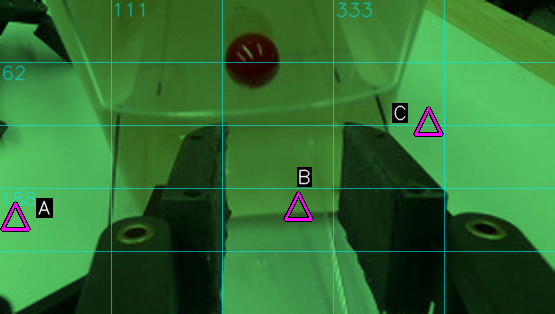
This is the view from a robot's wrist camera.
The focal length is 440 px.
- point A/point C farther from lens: point C
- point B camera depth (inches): 9.6
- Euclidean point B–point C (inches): 5.3
